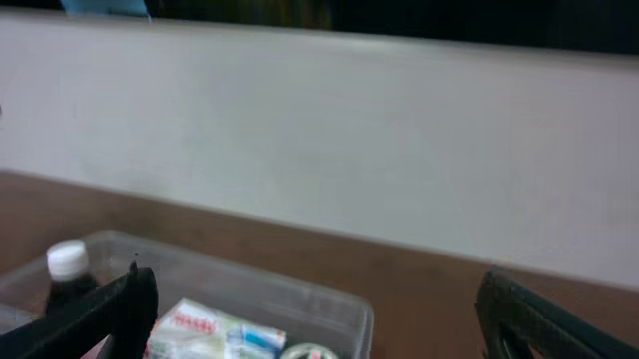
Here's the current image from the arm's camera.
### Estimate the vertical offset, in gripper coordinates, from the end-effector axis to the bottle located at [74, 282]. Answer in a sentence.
In gripper coordinates, the vertical correction needed to align with the bottle located at [74, 282] is 14.5 cm down.

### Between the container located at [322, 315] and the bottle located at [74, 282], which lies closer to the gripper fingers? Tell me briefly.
The container.

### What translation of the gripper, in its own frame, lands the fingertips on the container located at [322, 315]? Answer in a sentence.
Move the gripper 0.5 cm to the right, 18.2 cm down and 16.0 cm forward.

